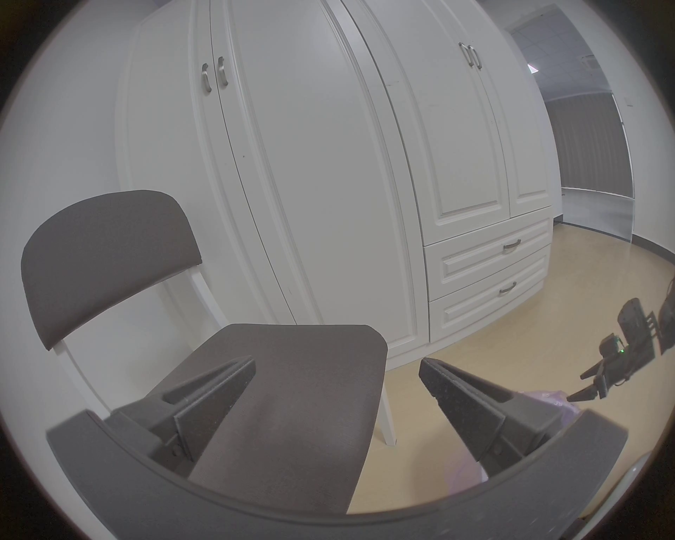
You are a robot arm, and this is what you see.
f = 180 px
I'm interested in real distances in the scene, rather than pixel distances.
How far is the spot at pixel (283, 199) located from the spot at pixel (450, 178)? 44.7 centimetres
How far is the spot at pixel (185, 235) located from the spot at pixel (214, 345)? 24.4 centimetres
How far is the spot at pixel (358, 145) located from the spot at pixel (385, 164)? 8.0 centimetres
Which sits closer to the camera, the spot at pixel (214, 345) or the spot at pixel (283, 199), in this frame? the spot at pixel (214, 345)
